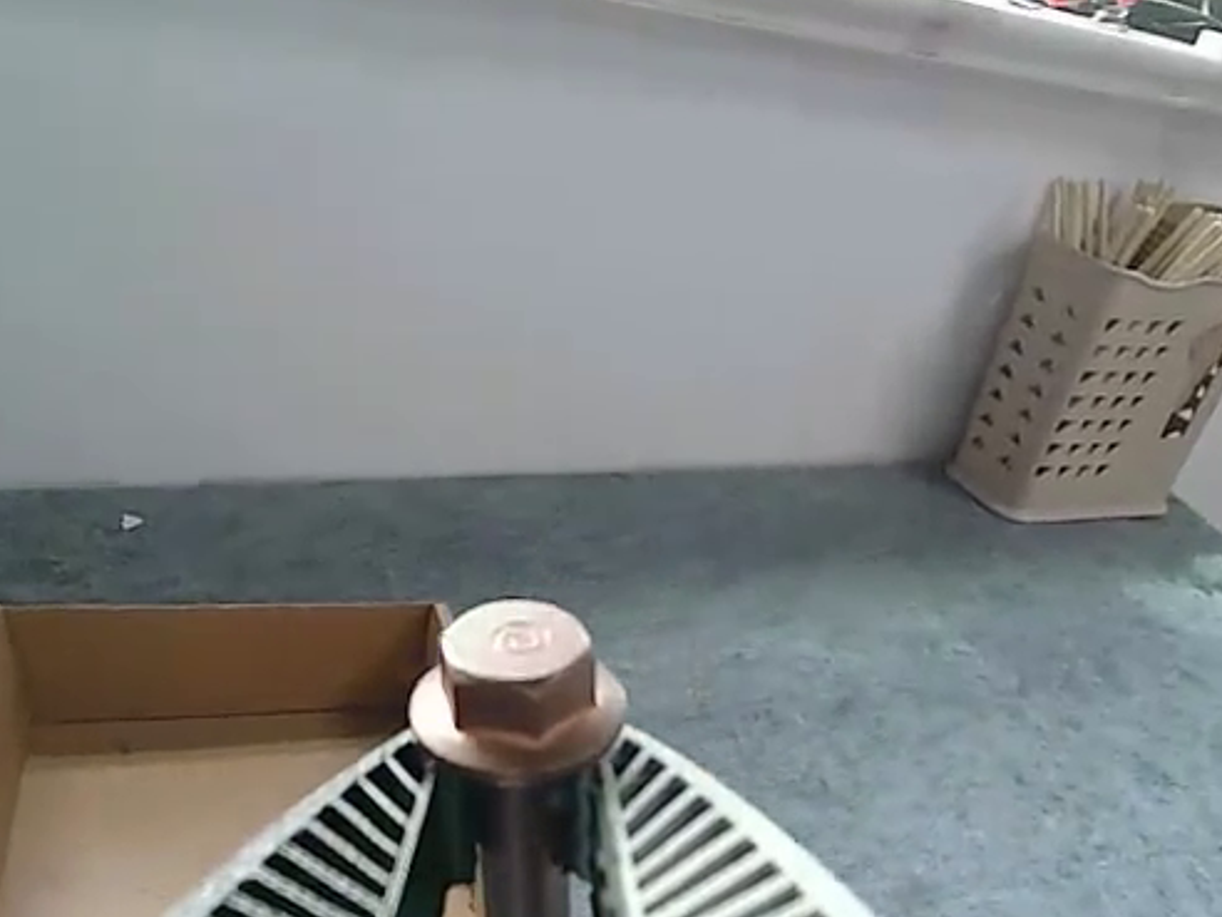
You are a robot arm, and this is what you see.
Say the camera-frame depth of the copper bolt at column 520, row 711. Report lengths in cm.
I'd estimate 11.4 centimetres.
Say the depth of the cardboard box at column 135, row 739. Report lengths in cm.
I'd estimate 39.0 centimetres.
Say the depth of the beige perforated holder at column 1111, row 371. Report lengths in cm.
I'd estimate 63.6 centimetres.
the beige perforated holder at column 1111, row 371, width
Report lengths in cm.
It measures about 14.1 centimetres.
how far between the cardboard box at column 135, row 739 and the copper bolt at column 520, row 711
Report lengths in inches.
About 12.4 inches apart.
